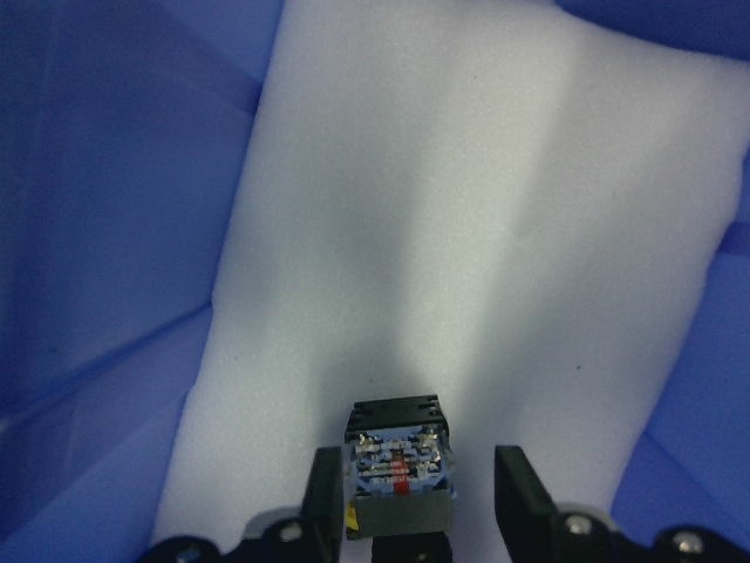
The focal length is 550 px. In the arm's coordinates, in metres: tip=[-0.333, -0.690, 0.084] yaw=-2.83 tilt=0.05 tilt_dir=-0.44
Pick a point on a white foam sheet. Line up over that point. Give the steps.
White foam sheet: at (485, 204)
Spot straight below the gripper: (415, 446)
Gap right in the picture ≈ 0.029 m
Gap up in the picture ≈ 0.082 m
Picture right, in the arm's axes = (cos(yaw), sin(yaw)) = (cos(-2.83), sin(-2.83)) = (-0.952, -0.307)
Picture up, in the arm's axes = (-sin(yaw), cos(yaw)) = (0.307, -0.952)
Move = gap right × picture right + gap up × picture up = 0.029 × (-0.952, -0.307) + 0.082 × (0.307, -0.952) = (-0.002, -0.087) m
Target = tip + move = (-0.333, -0.690) + (-0.002, -0.087) = (-0.335, -0.777) m
Distance to move = √((-0.002)² + (-0.087)²) = 0.087 m
Lined up to begin with (within 0.02 m)? 0.087 ≥ 0.02, so no
